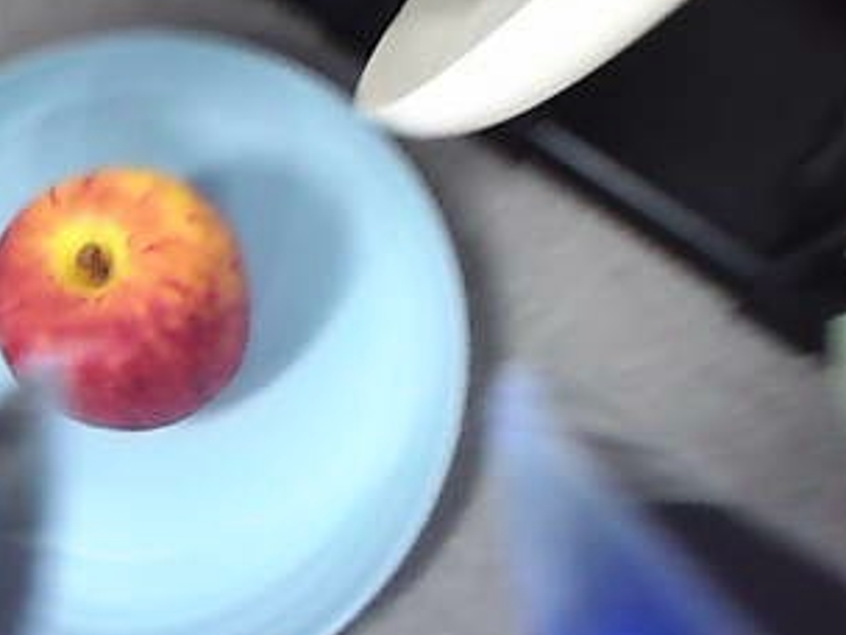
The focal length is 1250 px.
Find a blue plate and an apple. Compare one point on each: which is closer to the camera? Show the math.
Blue plate: pixel (218, 541), depth ≈ 36.8 cm
Apple: pixel (118, 304), depth ≈ 32.5 cm
Comparison: 32.5 < 36.8
Answer: apple
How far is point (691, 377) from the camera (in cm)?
37.9
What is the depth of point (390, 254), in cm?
38.6
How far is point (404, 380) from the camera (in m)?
0.373
